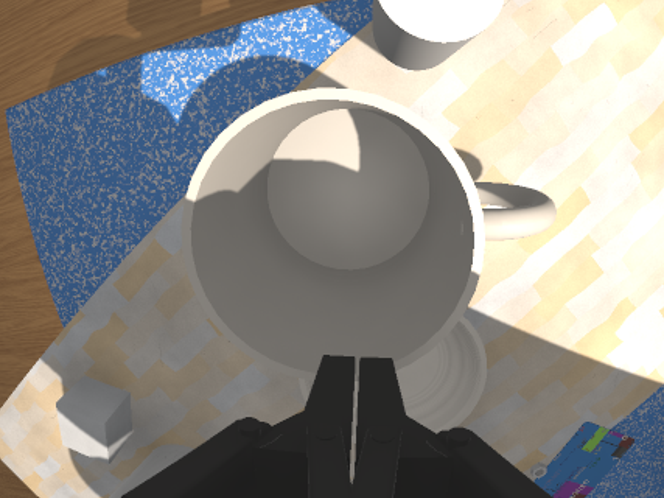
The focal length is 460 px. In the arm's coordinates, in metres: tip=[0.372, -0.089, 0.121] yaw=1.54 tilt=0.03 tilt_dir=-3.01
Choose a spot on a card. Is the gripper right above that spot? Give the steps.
Card: pixel (583, 462)
Where the gripper would land: (363, 261)
Offset right in the image ≈ 0.156 m
Offset up in the image ≈ -0.144 m
Image right, in the arm's axes = (cos(yaw), sin(yaw)) = (cos(1.54), sin(1.54)) = (0.031, 1.000)
Image up, in the arm's axes = (-sin(yaw), cos(yaw)) = (-1.000, 0.031)
Move = offset right × image right + offset up × image up = 0.156 × (0.031, 1.000) + (-0.144) × (-1.000, 0.031) = (0.149, 0.152) m
Target = tip + move = (0.372, -0.089) + (0.149, 0.152) = (0.521, 0.063) m
Length of the move = √(0.149² + 0.152²) = 0.213 m
Lined up (within 0.02 m)? 0.213 ≥ 0.02, so no
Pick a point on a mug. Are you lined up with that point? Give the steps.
Mug: pixel (341, 231)
Where the gripper would land: (363, 261)
Offset right in the image ≈ -0.011 m
Offset up in the image ≈ 0.016 m
Image right, in the arm's axes = (cos(yaw), sin(yaw)) = (cos(1.54), sin(1.54)) = (0.031, 1.000)
Image up, in the arm's axes = (-sin(yaw), cos(yaw)) = (-1.000, 0.031)
Move = offset right × image right + offset up × image up = -0.011 × (0.031, 1.000) + 0.016 × (-1.000, 0.031) = (-0.016, -0.011) m
Target = tip + move = (0.372, -0.089) + (-0.016, -0.011) = (0.356, -0.100) m
Length of the move = √((-0.016)² + (-0.011)²) = 0.019 m
Lined up (within 0.02 m)? 0.019 < 0.02, so yes
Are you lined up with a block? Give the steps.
Block: pixel (95, 419)
Where the gripper would land: (363, 261)
Offset right in the image ≈ -0.150 m
Offset up in the image ≈ -0.100 m
Image right, in the arm's axes = (cos(yaw), sin(yaw)) = (cos(1.54), sin(1.54)) = (0.031, 1.000)
Image up, in the arm's axes = (-sin(yaw), cos(yaw)) = (-1.000, 0.031)
Move = offset right × image right + offset up × image up = -0.150 × (0.031, 1.000) + (-0.100) × (-1.000, 0.031) = (0.095, -0.153) m
Target = tip + move = (0.372, -0.089) + (0.095, -0.153) = (0.467, -0.242) m
Length of the move = √(0.095² + (-0.153)²) = 0.180 m
Lined up (within 0.02 m)? 0.180 ≥ 0.02, so no
